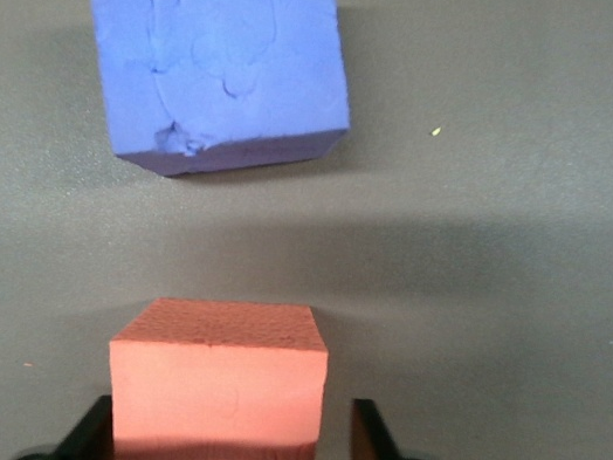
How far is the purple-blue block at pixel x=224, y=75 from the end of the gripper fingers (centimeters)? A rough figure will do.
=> 12 cm away.
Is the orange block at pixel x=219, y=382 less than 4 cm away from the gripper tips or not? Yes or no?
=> No.
